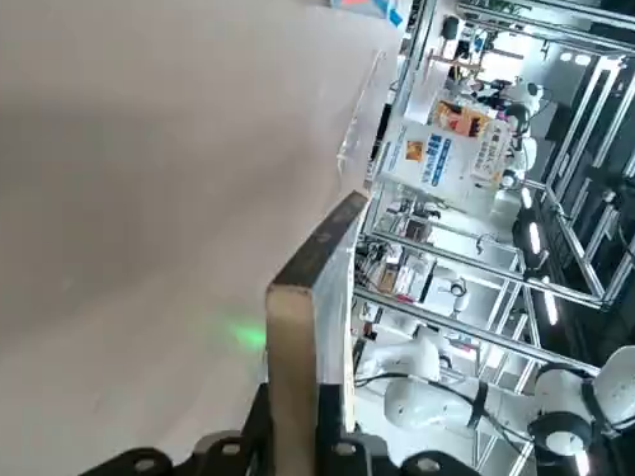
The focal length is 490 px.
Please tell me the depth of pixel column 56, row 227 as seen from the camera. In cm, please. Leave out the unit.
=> 37.2
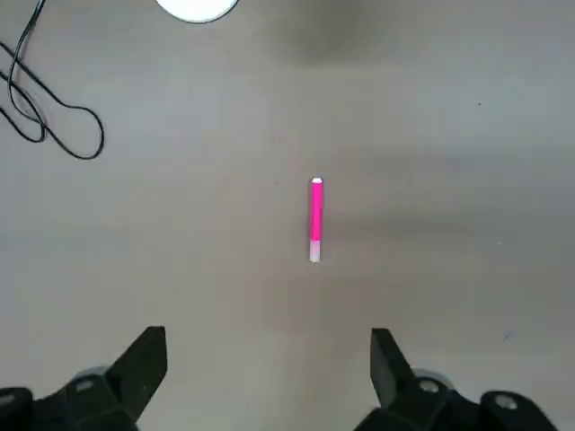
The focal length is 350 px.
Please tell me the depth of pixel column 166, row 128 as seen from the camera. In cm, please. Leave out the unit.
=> 51.8
